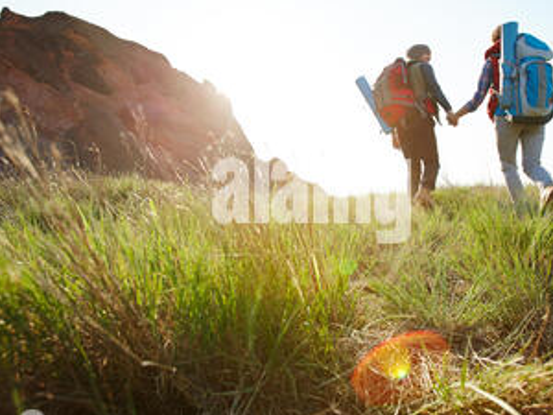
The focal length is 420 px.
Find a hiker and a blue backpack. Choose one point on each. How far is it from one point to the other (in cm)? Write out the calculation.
Hiker: at (511, 133), depth ≈ 350.5 cm
Blue backpack: at (526, 78), depth ≈ 329.7 cm
Difference in the image plane ≈ 39.8 cm
Depth difference = 350.5 - 329.7 = 20.8 cm
Total distance = sqrt(difference in the image plane^2 + depth difference^2) = sqrt(39.8^2 + 20.8^2) = 44.9 cm
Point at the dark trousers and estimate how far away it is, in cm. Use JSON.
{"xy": [419, 152], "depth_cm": 467.0}
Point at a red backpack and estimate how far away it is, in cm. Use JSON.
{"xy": [393, 93], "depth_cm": 461.7}
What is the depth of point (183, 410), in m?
1.393
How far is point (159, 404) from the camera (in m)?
1.372
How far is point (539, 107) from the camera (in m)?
3.274
